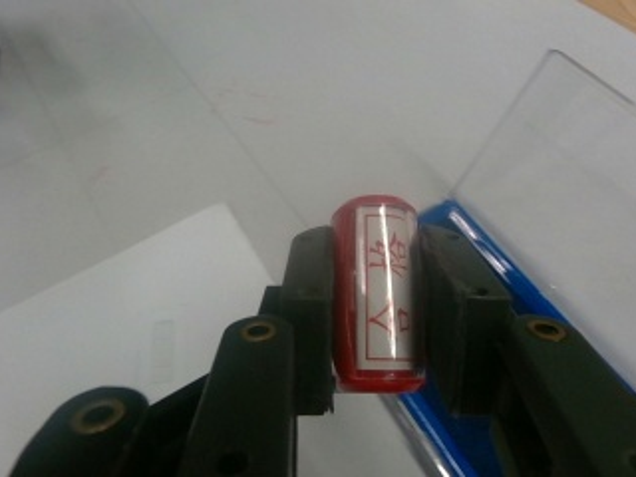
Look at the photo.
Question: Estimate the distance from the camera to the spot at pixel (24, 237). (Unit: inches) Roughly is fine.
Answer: 9 in

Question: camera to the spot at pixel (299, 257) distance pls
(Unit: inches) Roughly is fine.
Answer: 4 in

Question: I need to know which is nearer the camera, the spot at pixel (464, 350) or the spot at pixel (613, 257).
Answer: the spot at pixel (464, 350)

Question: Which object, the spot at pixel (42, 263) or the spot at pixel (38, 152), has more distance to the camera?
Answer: the spot at pixel (38, 152)

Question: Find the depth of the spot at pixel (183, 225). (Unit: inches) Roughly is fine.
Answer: 9 in

